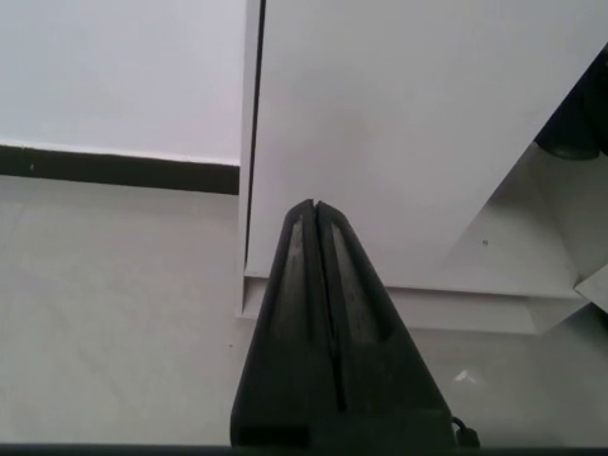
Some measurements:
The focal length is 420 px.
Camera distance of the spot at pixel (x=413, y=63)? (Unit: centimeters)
Approximately 33.1 centimeters
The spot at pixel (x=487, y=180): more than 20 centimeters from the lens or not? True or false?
True
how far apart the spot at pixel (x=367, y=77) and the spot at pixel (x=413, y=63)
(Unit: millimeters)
Approximately 36 millimeters
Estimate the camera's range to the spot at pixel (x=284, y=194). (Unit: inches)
Approximately 17.2 inches
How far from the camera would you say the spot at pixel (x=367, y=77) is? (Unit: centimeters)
Approximately 33.7 centimeters
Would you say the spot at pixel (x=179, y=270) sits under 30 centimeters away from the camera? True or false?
False
